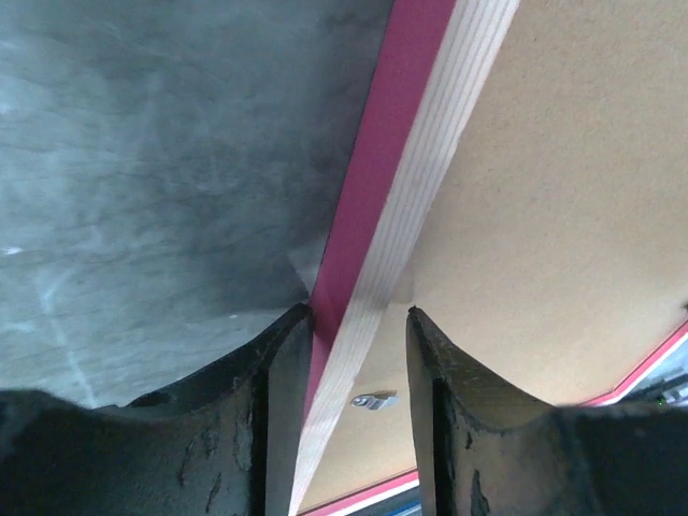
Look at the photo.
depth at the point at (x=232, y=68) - 9.3 cm
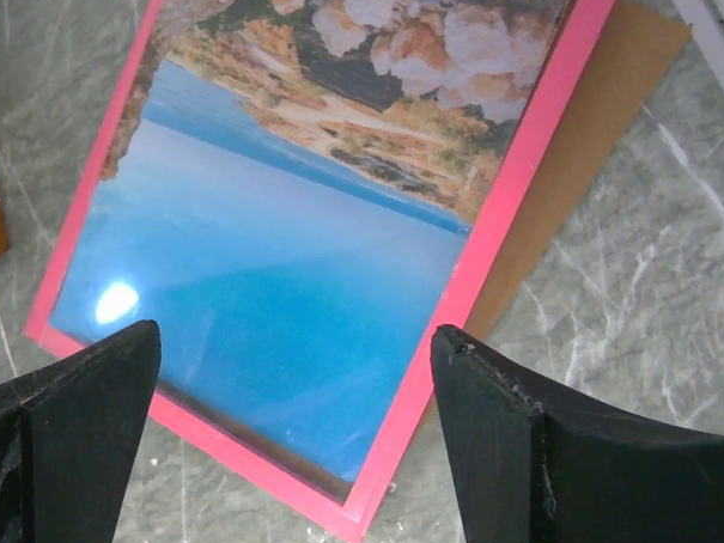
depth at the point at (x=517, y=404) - 8.9 cm
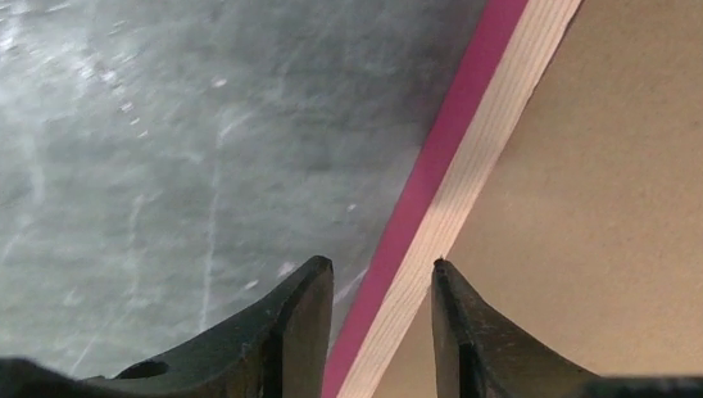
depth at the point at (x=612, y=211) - 19.8 cm
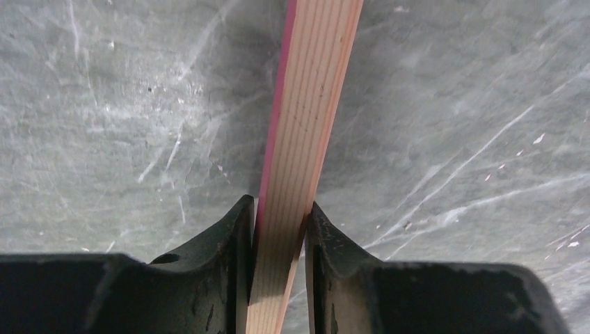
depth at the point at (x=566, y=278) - 25.6 cm
